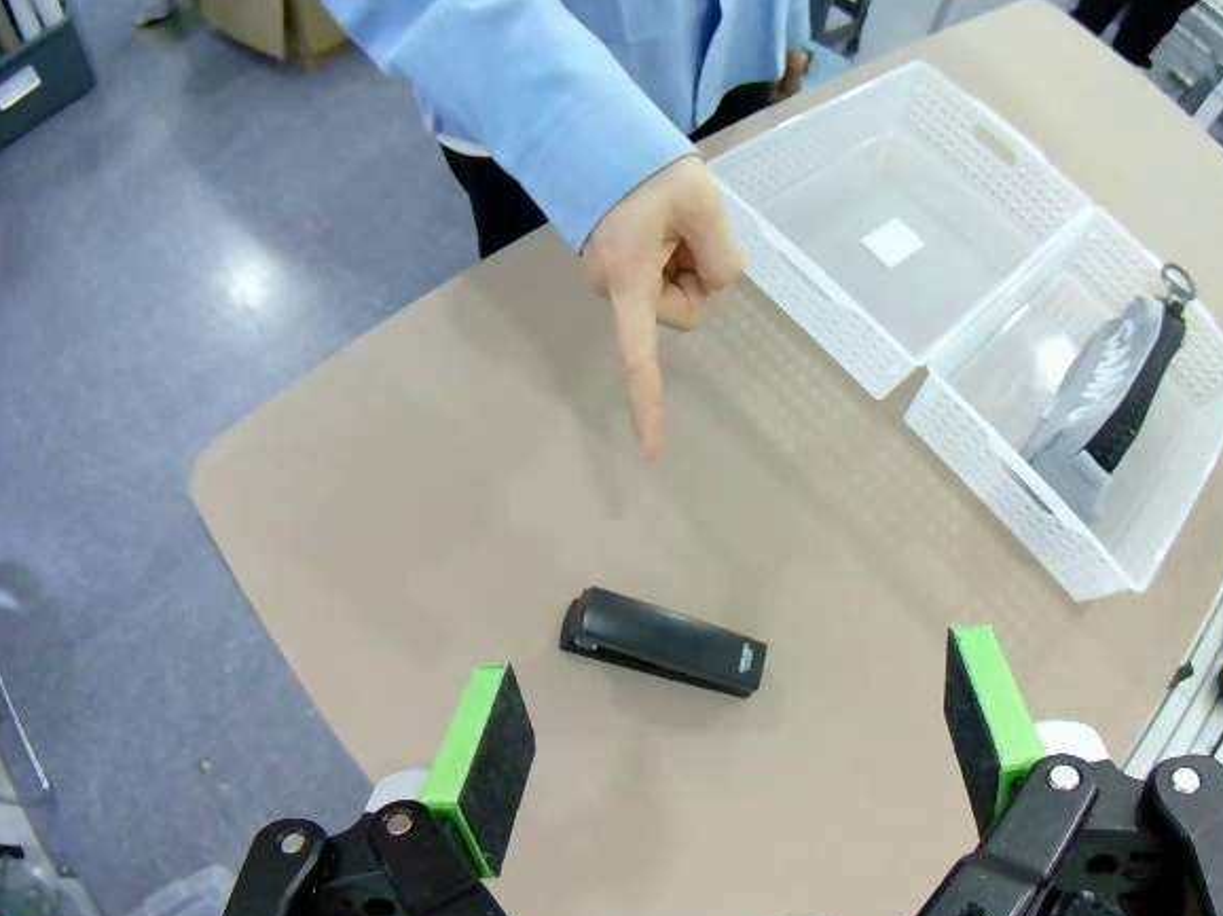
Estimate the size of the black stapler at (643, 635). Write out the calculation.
Actual size ≈ 11.7 cm
Edges: (565, 614), (763, 668)
Apparent size = √((763 − 565)² + (668 − 614)²) = 205 px
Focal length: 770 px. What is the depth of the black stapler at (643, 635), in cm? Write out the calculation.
Depth = focal length × actual size ÷ apparent size = 770 × 11.7 ÷ 205 = 43.9 cm
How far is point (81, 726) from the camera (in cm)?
109.4
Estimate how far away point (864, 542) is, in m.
0.51
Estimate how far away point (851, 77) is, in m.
0.72
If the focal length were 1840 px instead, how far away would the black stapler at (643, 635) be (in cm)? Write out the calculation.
Depth = focal length × actual size ÷ apparent size = 1840 × 11.7 ÷ 205 = 105.0 cm
